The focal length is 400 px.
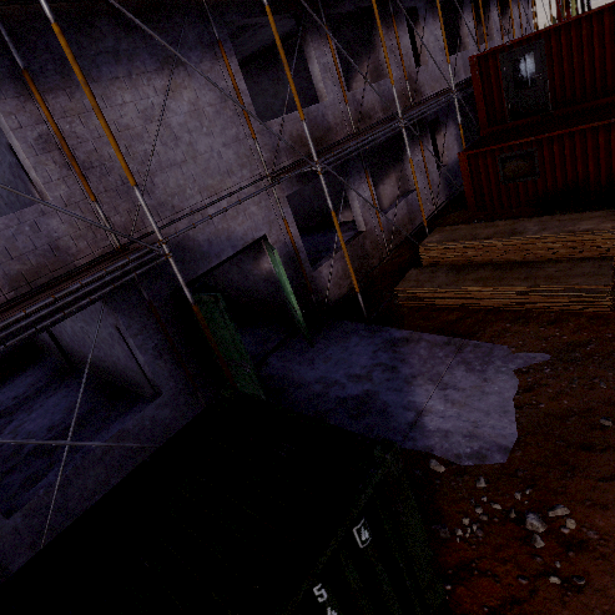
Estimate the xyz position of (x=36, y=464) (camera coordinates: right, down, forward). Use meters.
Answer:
(-6.18, 3.55, 8.96)

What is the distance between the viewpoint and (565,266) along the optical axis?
861 cm

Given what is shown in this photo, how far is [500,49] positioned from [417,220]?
5.99 m

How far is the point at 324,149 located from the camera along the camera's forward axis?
10.7m

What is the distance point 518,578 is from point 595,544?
0.93 meters

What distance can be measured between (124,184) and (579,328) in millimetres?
8894

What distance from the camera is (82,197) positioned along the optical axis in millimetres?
6487

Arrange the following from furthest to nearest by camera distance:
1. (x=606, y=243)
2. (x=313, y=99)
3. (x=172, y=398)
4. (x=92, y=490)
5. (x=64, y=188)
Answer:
(x=313, y=99), (x=606, y=243), (x=172, y=398), (x=92, y=490), (x=64, y=188)

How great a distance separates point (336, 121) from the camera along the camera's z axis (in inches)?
450

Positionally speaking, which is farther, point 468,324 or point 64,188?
point 468,324

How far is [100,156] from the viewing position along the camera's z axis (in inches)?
262

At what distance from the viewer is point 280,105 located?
17277 millimetres

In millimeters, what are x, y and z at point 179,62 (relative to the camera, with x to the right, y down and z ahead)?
(-2583, -4907, 7662)

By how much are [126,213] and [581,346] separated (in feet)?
28.2

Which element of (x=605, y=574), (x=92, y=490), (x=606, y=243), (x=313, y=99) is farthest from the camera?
(x=313, y=99)

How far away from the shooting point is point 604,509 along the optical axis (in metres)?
4.91

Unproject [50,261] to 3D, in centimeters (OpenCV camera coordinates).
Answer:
(-413, -75, 618)

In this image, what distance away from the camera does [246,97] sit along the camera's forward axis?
8952 millimetres

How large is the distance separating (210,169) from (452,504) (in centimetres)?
742

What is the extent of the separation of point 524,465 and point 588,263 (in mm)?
4883

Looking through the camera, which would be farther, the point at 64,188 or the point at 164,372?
the point at 164,372

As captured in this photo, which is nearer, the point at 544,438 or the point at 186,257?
the point at 544,438

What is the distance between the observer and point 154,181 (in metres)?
7.41
